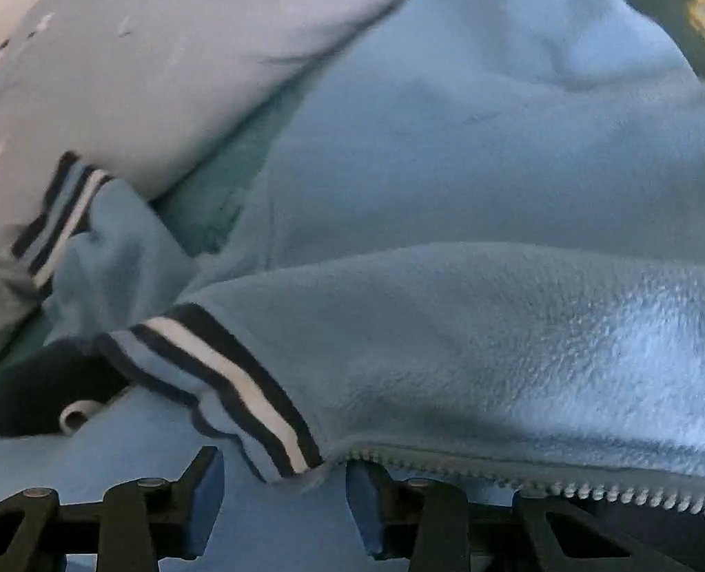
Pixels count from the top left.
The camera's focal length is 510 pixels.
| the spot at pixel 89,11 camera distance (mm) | 491 |
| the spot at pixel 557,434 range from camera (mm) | 89 |
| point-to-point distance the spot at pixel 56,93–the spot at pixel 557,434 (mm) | 470 |
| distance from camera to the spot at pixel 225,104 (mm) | 282 |
